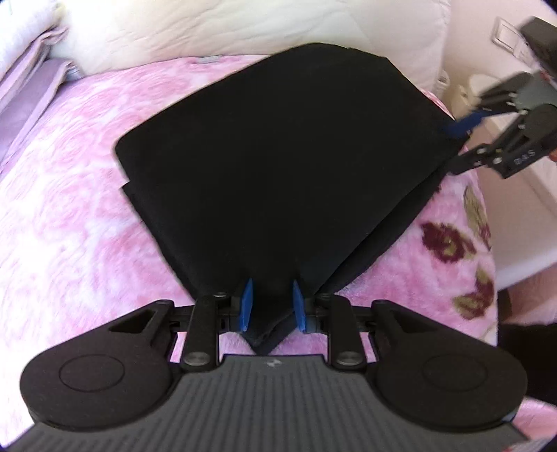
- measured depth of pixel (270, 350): 16.0 cm.
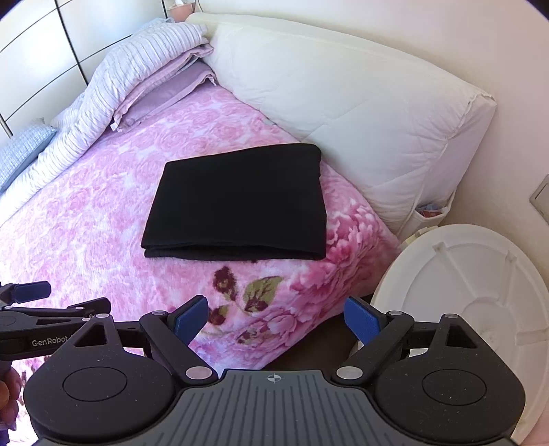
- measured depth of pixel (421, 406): 4.0 cm.
